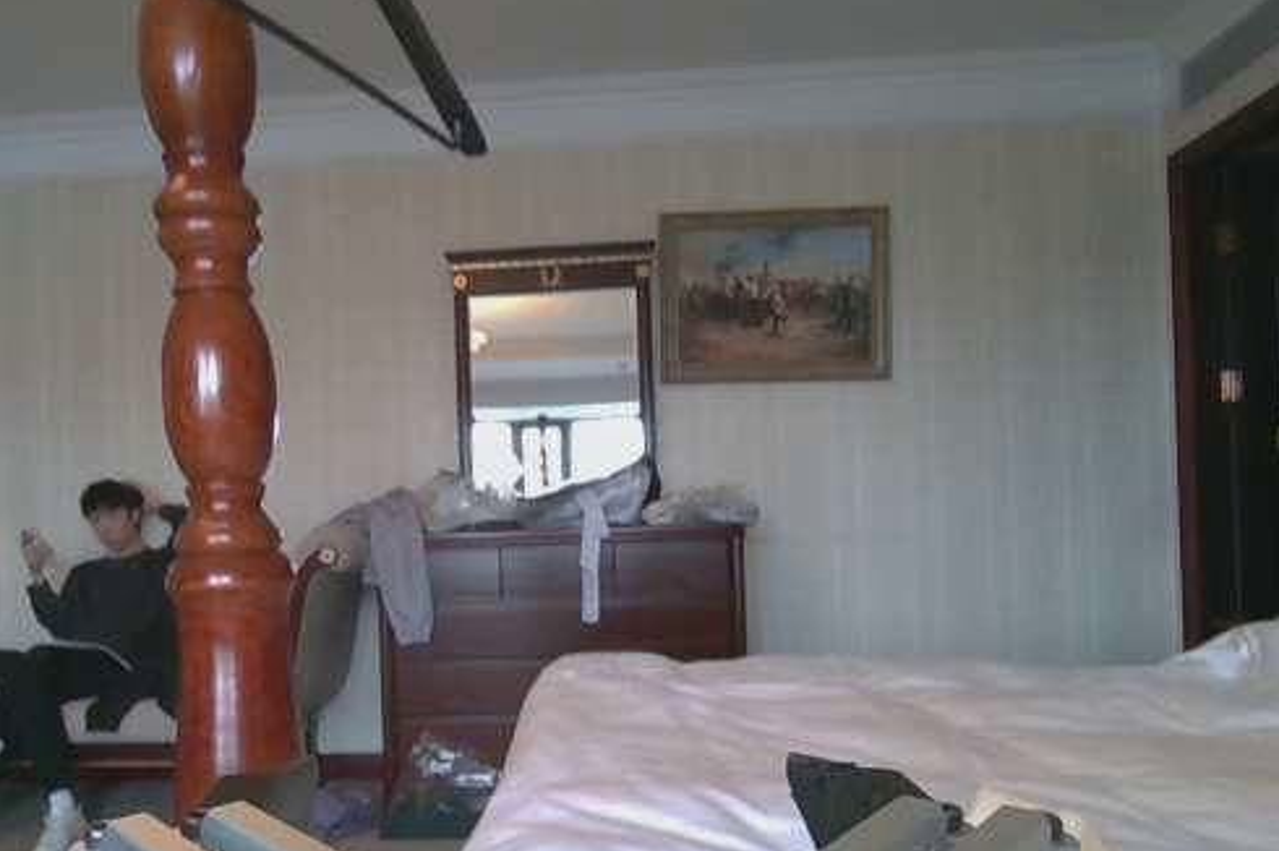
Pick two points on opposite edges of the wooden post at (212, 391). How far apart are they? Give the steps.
True size ≈ 7.6 cm
Opposite edges: (163, 394), (275, 388)
Apparent size = √((275 − 163)² + (394 − 388)²) = 112 px
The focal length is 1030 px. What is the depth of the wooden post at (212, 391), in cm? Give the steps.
Depth = focal length × true size ÷ apparent size = 1030 × 7.6 ÷ 112 = 69.9 cm
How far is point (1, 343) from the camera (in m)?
3.913
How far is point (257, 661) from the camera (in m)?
0.717
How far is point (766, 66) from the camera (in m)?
3.632
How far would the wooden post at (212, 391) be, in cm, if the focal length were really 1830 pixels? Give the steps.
Depth = focal length × true size ÷ apparent size = 1830 × 7.6 ÷ 112 = 124.2 cm
